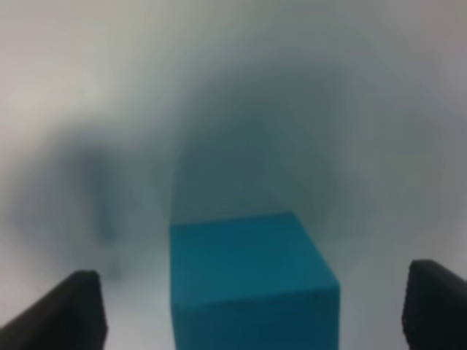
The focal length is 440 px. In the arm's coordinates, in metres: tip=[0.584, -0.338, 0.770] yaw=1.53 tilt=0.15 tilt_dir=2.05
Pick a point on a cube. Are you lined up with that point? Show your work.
Cube: at (252, 280)
Where the gripper would land: (249, 290)
Offset right in the image ≈ -0.002 m
Offset up in the image ≈ 0.014 m
Image right, in the arm's axes = (cos(yaw), sin(yaw)) = (cos(1.53), sin(1.53)) = (0.041, 0.999)
Image up, in the arm's axes = (-sin(yaw), cos(yaw)) = (-0.999, 0.041)
Move = offset right · image right + offset up · image up = -0.002 · (0.041, 0.999) + 0.014 · (-0.999, 0.041) = (-0.014, -0.001) m
Target = tip + move = (0.584, -0.338) + (-0.014, -0.001) = (0.570, -0.339) m
Distance to move = √((-0.014)² + (-0.001)²) = 0.014 m
Lined up (within 0.02 m)? 0.014 < 0.02, so yes
